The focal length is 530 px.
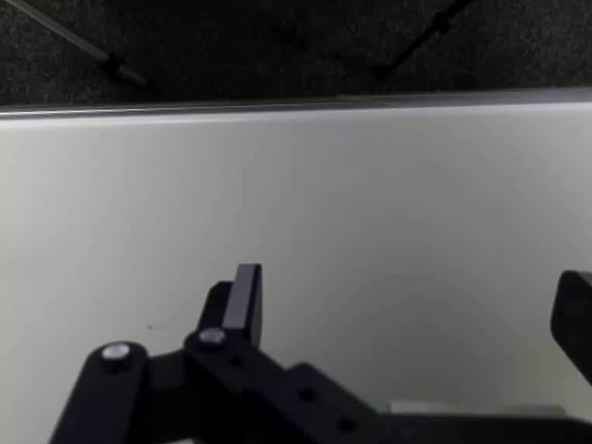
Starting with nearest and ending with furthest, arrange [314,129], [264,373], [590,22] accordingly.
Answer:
[264,373] → [314,129] → [590,22]

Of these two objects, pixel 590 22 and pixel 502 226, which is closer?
pixel 502 226

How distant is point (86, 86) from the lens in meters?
1.136

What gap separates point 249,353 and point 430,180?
0.181 metres

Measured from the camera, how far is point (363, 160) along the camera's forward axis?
26.4cm

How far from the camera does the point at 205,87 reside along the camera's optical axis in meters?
1.111

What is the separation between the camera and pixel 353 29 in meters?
1.086

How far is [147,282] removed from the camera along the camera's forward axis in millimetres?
278

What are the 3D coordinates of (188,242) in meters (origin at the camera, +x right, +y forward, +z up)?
(-0.055, 0.273, -0.011)

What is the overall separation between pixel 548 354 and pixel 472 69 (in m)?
0.904

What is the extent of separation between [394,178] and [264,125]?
6.9cm

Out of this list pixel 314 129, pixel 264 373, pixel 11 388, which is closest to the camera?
pixel 264 373

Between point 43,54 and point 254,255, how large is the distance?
1.060 metres

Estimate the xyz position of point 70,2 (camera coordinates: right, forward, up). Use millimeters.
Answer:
(-456, 1078, 444)

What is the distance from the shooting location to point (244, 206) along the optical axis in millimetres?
269

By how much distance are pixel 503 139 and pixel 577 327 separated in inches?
5.18

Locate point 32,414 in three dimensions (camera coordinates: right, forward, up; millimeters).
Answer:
(-150, 296, -110)

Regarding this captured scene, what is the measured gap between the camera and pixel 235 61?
3.610 ft

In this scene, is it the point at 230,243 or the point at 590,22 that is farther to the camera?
the point at 590,22

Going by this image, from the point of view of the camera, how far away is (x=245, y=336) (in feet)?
0.403

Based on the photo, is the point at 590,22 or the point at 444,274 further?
the point at 590,22

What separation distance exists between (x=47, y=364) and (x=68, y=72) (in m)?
0.994

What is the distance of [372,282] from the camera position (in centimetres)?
27.8
